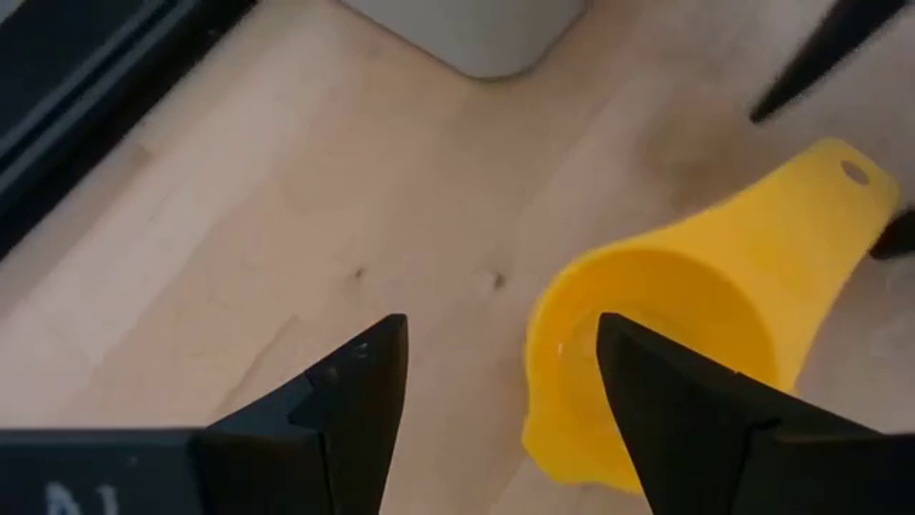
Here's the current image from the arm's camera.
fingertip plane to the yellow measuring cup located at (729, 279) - 1.5cm
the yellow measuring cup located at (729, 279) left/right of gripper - right
